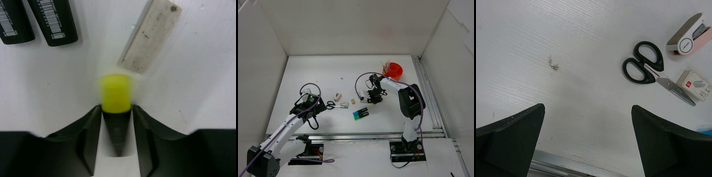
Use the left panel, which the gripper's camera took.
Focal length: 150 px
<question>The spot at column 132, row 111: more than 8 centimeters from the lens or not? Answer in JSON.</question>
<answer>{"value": true}</answer>
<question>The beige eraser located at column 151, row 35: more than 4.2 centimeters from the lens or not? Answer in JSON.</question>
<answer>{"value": true}</answer>
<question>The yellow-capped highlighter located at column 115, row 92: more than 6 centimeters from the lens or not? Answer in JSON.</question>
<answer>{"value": true}</answer>
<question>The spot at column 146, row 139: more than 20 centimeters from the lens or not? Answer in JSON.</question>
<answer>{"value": false}</answer>
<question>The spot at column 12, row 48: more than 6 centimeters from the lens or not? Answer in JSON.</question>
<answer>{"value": true}</answer>
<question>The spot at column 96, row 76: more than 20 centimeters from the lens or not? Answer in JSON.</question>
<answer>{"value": false}</answer>
